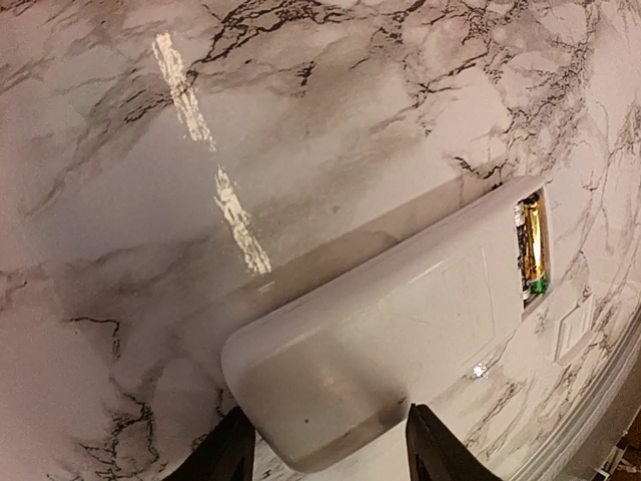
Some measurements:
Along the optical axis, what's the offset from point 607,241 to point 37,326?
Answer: approximately -4.7 in
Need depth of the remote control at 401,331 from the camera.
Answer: approximately 3.5 in
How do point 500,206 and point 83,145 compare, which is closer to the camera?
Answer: point 83,145
